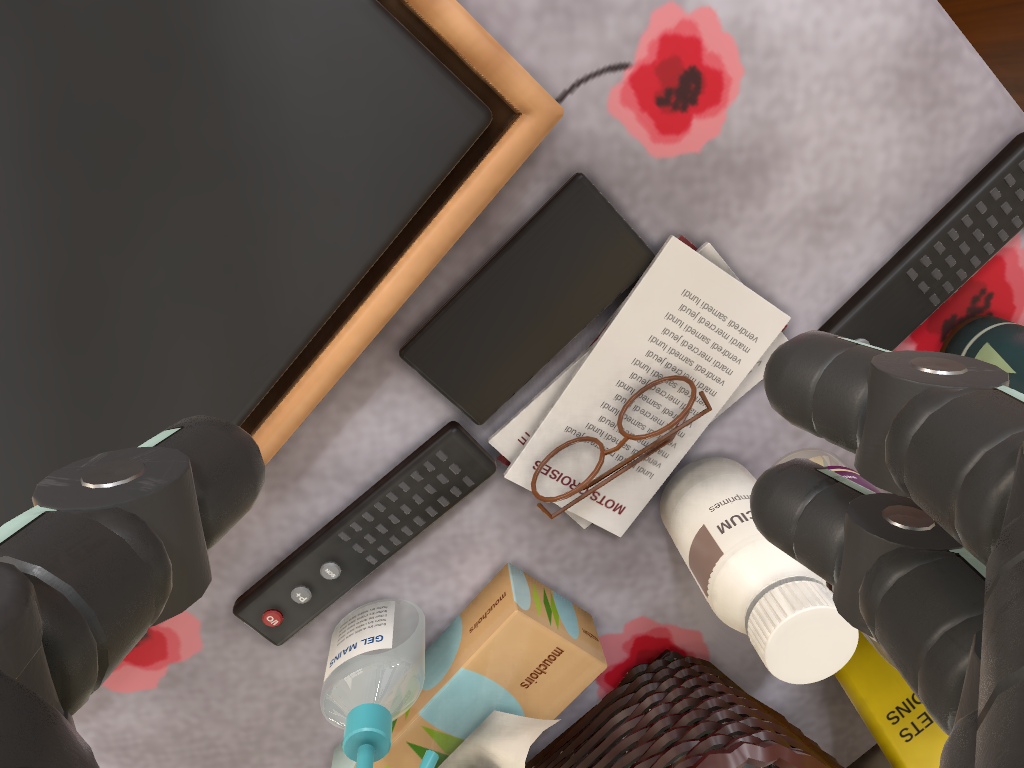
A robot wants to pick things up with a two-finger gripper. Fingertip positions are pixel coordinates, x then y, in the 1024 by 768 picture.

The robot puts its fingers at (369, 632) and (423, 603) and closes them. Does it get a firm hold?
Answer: No

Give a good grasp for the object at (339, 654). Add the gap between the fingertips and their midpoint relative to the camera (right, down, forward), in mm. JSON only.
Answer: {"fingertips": [[354, 592], [365, 658]], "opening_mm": 58, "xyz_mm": [-106, 170, 486]}

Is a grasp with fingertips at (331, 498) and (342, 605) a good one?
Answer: No

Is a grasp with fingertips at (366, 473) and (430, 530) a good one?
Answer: Yes

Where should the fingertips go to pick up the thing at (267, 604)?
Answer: [[328, 501], [397, 561]]

